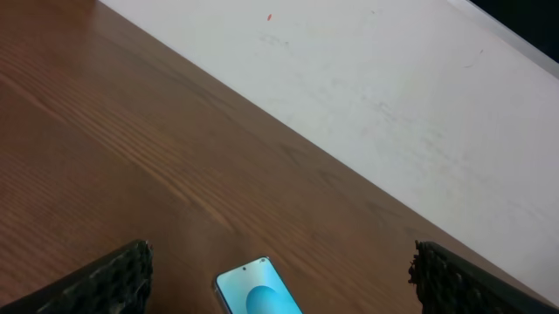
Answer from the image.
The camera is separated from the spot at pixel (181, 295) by 9 inches.
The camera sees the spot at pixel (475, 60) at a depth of 20 inches.
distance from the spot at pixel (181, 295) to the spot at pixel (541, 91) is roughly 26 inches
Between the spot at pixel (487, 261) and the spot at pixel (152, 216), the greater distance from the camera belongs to the spot at pixel (487, 261).
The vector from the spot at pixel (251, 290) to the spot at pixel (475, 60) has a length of 21 inches.
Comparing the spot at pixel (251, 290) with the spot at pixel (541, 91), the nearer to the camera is the spot at pixel (251, 290).
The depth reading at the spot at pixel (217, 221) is 12 inches.
